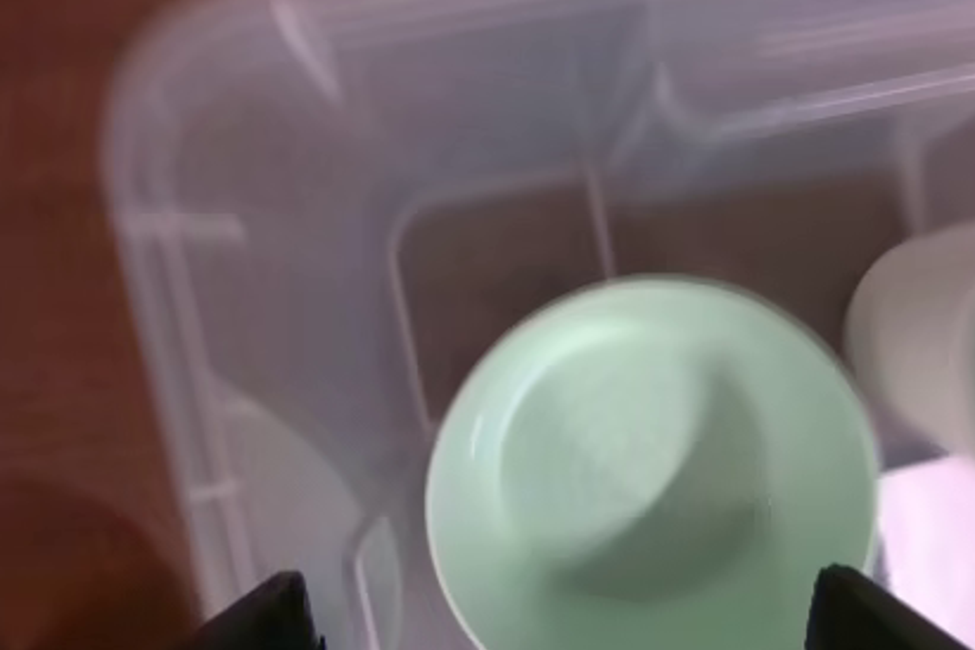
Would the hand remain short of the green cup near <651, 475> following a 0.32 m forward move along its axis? No.
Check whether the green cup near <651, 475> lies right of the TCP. Yes.
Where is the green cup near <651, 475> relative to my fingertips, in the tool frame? 0.026 m to the right, then 0.078 m down, then 0.135 m forward.
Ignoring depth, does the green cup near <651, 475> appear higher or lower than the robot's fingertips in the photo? Higher.
